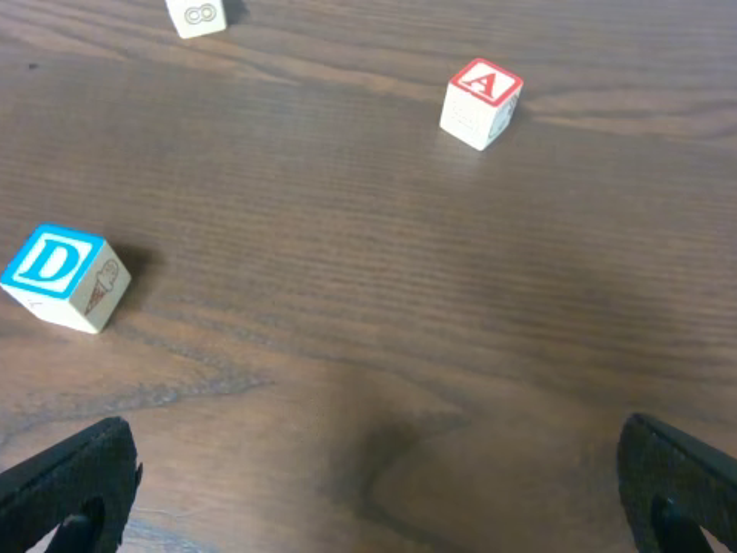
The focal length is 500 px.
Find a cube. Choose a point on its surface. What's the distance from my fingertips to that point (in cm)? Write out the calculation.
Where the fingertips would meet: pixel (367, 457), depth ~ 9.5 cm
Cube: pixel (63, 277), depth ~ 18.9 cm
Ahead = object depth - fingertip depth = 18.9 - 9.5 = 9.4 cm
Right of the fingertips ~ -11.6 cm
Down from the fingertips ~ -3.4 cm
Distance = sqrt(ahead**2 + right**2 + down**2) = sqrt(9.4**2 + (-11.6)**2 + (-3.4)**2) = 15.3 cm
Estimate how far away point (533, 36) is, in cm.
33.4
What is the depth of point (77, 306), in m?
0.191
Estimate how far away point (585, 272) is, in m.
0.238
